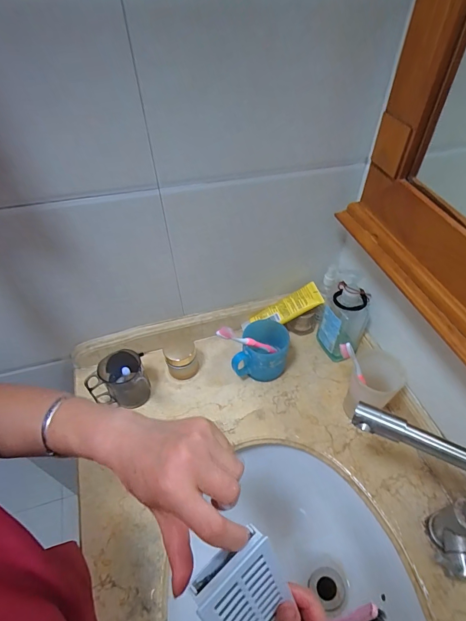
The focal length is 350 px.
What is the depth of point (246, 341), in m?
0.612
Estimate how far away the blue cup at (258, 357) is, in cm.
66.8
